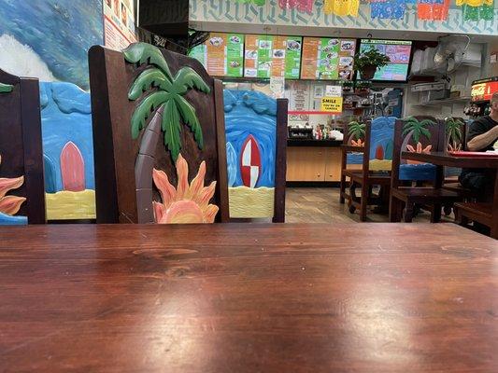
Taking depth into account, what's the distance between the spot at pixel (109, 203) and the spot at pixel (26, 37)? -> Roughly 0.93 meters.
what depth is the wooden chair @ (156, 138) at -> Roughly 1.40 meters.
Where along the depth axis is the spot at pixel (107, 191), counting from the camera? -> Roughly 1.30 meters.
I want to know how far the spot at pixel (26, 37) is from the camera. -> Roughly 1.87 meters.
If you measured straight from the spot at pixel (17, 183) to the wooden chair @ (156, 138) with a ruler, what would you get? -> Roughly 0.44 meters.
